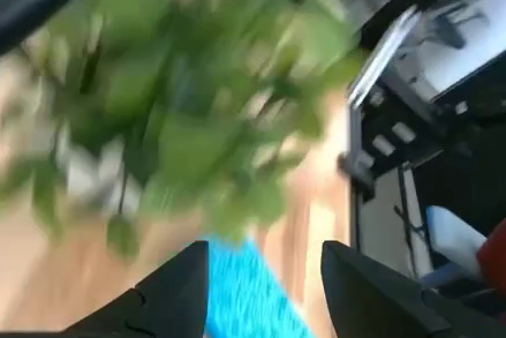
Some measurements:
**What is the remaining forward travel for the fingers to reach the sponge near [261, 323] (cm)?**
9.5 centimeters

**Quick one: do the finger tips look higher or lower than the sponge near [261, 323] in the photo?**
higher

